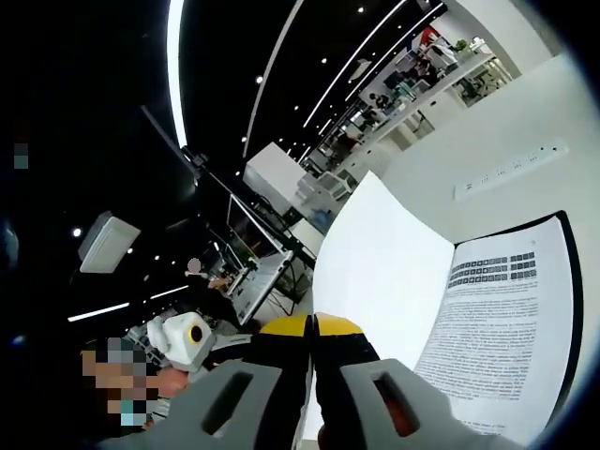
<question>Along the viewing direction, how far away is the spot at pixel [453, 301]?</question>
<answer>Approx. 0.18 m.</answer>
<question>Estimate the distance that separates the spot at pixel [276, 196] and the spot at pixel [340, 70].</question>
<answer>Approx. 3.81 m.</answer>
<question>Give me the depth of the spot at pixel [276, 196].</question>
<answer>Approx. 4.59 m.</answer>
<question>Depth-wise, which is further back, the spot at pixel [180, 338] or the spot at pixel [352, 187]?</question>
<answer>The spot at pixel [352, 187].</answer>
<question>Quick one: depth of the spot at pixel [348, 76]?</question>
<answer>Approx. 4.53 m.</answer>
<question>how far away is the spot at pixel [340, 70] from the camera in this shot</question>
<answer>Approx. 3.93 m.</answer>
